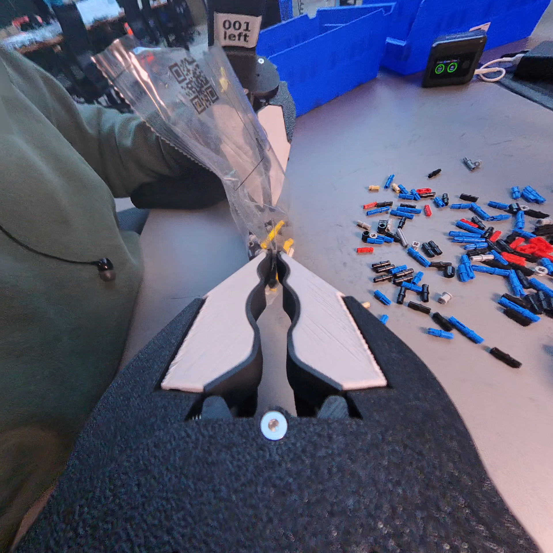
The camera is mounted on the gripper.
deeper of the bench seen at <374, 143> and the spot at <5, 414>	bench seen at <374, 143>
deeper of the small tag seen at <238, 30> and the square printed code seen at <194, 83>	small tag
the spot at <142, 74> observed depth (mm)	97
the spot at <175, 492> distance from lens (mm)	42
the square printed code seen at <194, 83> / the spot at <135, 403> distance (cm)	13.1
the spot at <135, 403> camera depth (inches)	2.3
